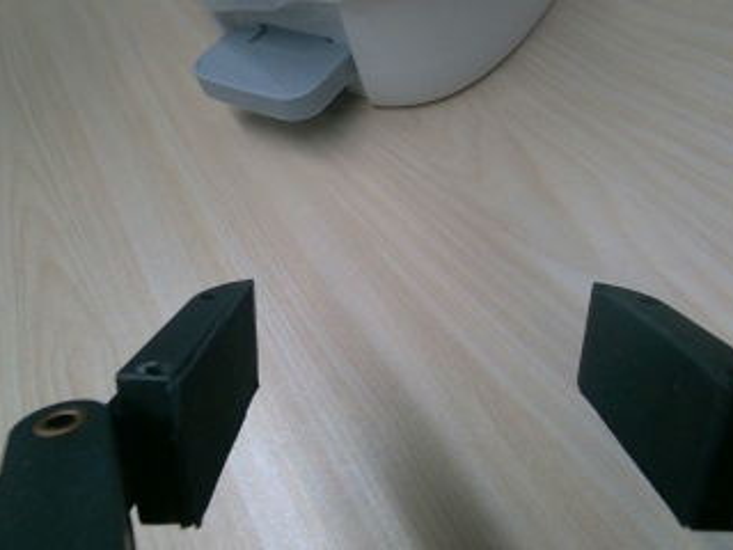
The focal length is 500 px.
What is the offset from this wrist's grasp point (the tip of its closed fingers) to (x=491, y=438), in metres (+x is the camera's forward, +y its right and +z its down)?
(0.029, 0.026, 0.040)

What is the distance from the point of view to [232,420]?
0.09m

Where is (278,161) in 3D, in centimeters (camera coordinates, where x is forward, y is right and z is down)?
(21.7, -3.8, -4.9)

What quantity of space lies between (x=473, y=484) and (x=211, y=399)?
0.289 ft

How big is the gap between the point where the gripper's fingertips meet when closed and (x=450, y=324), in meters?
0.05

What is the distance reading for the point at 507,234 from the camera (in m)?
0.17

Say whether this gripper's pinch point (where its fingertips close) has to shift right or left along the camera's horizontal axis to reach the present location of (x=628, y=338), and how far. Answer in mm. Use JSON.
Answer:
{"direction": "right", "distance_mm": 35}

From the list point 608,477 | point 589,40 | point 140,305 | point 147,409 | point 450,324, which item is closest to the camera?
point 147,409

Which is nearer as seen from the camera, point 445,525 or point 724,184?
point 445,525

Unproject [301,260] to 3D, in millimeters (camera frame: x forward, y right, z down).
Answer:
(188, -24, -6)

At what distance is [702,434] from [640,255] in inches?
4.21

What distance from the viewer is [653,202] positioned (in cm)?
17.0

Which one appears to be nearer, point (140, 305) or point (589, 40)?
point (140, 305)

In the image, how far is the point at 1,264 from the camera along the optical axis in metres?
0.22

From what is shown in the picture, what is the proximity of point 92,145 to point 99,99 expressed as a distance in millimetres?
37

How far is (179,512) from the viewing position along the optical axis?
0.228ft

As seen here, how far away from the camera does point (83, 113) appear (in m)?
0.27

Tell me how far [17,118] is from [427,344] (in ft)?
0.88

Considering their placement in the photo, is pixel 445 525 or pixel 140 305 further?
pixel 140 305

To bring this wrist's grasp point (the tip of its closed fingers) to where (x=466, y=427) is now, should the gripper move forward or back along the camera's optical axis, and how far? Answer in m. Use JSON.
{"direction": "forward", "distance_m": 0.032}

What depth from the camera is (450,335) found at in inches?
6.30

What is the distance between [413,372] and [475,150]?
9.5 cm

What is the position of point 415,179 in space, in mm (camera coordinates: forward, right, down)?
(196, 19, -37)

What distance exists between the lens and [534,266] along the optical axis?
0.547 feet

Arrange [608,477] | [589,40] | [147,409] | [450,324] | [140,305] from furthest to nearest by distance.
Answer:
1. [589,40]
2. [140,305]
3. [450,324]
4. [608,477]
5. [147,409]

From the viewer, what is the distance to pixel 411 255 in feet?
0.59

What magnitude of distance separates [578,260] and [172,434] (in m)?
0.14
